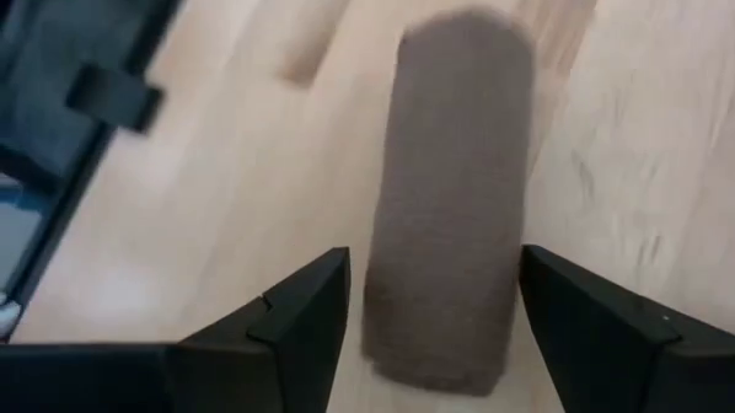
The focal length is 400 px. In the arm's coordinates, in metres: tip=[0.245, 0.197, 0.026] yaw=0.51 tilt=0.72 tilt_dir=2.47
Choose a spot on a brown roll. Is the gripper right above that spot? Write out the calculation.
Brown roll: pixel (449, 204)
Spot straight below the gripper: (436, 266)
Error right in the image ≈ 0.004 m
Error up in the image ≈ 0.017 m
Image right, in the arm's axes = (cos(yaw), sin(yaw)) = (cos(0.51), sin(0.51)) = (0.873, 0.488)
Image up, in the arm's axes = (-sin(yaw), cos(yaw)) = (-0.488, 0.873)
Move = error right × image right + error up × image up = 0.004 × (0.873, 0.488) + 0.017 × (-0.488, 0.873) = (-0.005, 0.017) m
New position = tip + move = (0.245, 0.197) + (-0.005, 0.017) = (0.240, 0.214) m
Length of the move = √((-0.005)² + 0.017²) = 0.018 m
Lined up (within 0.02 m)? 0.018 < 0.02, so yes
